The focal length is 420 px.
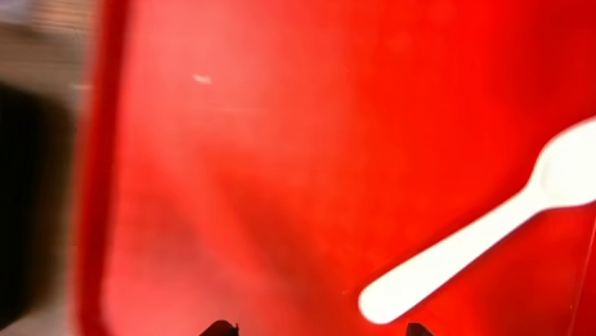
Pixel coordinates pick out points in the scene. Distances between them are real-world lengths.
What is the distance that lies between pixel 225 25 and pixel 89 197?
132mm

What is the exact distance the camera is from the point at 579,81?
0.648ft

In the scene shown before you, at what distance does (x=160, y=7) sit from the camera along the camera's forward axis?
260mm

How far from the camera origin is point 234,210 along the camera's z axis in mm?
248

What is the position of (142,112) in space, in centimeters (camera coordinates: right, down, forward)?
(-9.6, -3.4, 26.4)

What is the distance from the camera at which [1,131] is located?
25.2 centimetres

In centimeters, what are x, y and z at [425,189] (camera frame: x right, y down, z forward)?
(6.8, 1.2, 21.8)

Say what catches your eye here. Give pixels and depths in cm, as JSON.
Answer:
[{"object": "white spoon", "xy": [514, 220], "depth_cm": 20.0}, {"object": "red serving tray", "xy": [231, 151], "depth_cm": 24.8}]

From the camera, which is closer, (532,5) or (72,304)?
(532,5)

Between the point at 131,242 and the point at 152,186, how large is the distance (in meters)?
0.04

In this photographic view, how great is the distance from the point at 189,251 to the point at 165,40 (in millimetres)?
129

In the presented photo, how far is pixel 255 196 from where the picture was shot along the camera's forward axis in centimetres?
24.5

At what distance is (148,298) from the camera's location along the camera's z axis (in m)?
0.27

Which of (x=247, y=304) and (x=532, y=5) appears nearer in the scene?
(x=532, y=5)

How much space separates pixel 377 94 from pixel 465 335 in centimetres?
13.6

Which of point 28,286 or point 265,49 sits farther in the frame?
point 28,286

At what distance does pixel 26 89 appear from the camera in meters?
0.29

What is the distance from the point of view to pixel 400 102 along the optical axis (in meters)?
0.22
